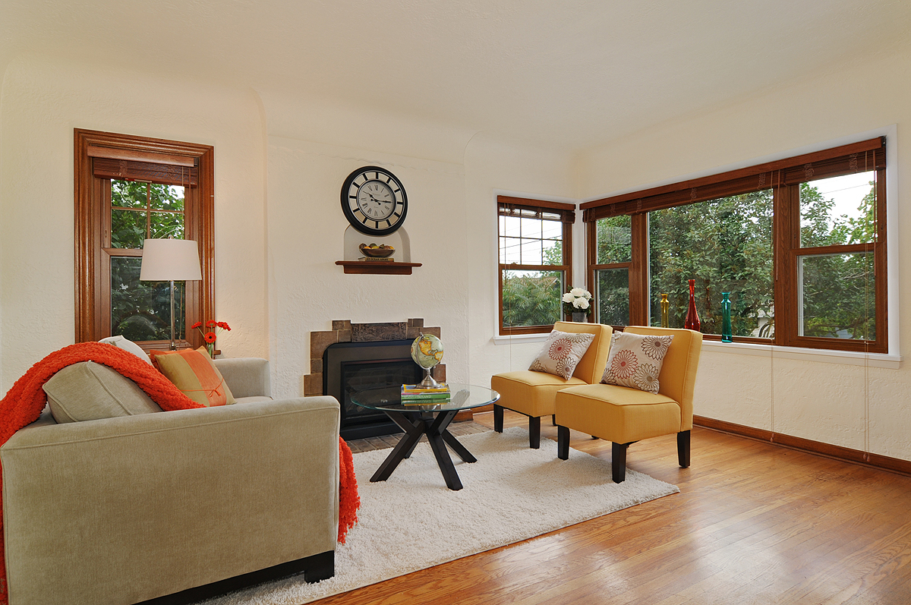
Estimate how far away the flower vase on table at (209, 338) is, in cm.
355.1
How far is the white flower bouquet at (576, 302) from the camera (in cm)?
499.6
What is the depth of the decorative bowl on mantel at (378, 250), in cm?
409.0
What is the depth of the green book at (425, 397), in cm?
289.8
